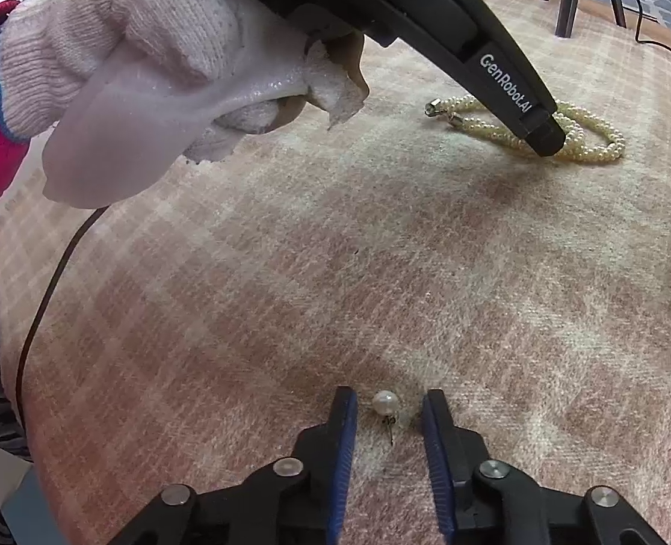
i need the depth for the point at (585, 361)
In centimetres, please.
~11.0 centimetres.
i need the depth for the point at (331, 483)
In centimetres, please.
~6.8 centimetres.
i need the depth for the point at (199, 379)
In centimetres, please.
~14.7 centimetres.
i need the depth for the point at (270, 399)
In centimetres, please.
~13.4 centimetres.
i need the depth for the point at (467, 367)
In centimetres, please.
~12.2 centimetres.
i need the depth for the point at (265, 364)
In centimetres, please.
~14.3 centimetres.
